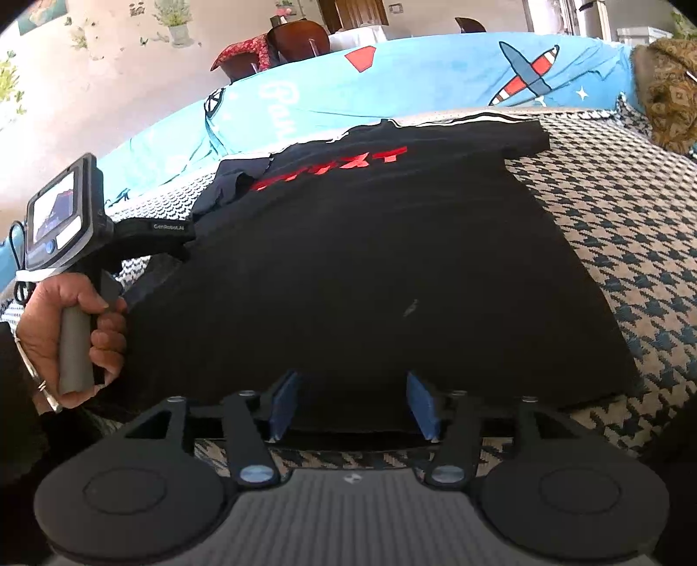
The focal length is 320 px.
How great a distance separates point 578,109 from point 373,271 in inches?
22.21

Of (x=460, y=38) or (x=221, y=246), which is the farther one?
(x=460, y=38)

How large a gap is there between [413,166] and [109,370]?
0.36 metres

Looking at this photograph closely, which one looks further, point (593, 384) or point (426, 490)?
point (593, 384)

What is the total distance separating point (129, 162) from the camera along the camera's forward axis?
656 millimetres

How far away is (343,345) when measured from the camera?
0.597ft

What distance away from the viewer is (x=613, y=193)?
21.9 cm

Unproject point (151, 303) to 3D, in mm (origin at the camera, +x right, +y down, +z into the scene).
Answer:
(-199, 1, 279)

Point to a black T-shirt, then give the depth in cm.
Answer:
(370, 261), 23.0 cm

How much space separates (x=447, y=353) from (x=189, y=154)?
2.384ft

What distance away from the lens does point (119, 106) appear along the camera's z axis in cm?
113.8

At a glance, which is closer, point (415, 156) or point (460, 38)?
point (415, 156)

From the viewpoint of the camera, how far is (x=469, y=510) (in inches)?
1.79

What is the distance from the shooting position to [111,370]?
0.19 metres

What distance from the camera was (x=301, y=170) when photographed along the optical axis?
42.5cm

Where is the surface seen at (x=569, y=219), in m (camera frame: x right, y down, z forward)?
(0.172, -0.065, 0.210)

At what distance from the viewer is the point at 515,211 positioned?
223 mm
